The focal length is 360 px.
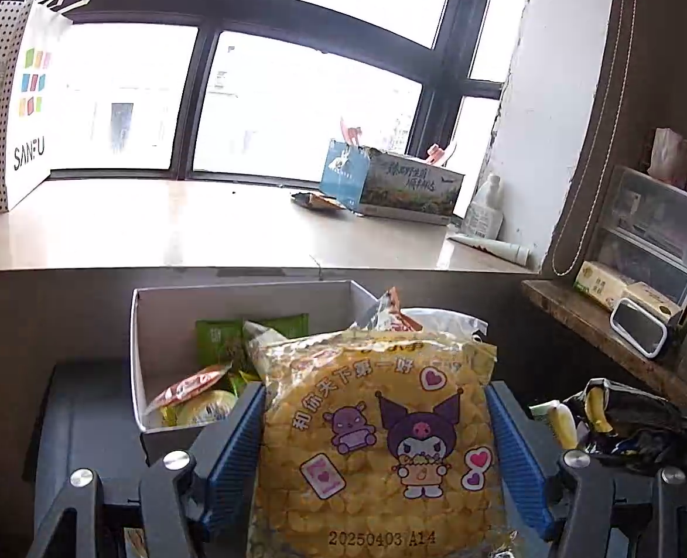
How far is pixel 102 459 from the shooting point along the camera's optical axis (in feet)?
0.903

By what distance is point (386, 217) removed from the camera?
2.912 ft

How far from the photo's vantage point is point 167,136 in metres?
0.824

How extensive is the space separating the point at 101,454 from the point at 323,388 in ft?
1.089

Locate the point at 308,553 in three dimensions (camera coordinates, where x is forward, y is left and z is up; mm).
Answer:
(83, 12, -80)

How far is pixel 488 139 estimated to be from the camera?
2.919 feet

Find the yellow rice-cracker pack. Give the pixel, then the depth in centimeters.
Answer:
(379,473), 9.8 centimeters

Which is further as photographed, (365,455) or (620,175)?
(620,175)

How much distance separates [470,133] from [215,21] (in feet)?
2.669

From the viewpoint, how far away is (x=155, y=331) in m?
0.389

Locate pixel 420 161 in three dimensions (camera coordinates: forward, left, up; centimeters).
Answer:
(85.6, -18.8, 29.7)

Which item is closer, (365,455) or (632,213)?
(365,455)

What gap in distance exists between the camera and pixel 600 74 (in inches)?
22.20

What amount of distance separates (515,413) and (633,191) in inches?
37.14

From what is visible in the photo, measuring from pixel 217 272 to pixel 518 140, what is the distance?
0.782 m

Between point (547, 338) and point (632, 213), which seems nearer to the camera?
point (632, 213)

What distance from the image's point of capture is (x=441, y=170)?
34.98 inches

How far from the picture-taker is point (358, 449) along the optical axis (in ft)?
0.337
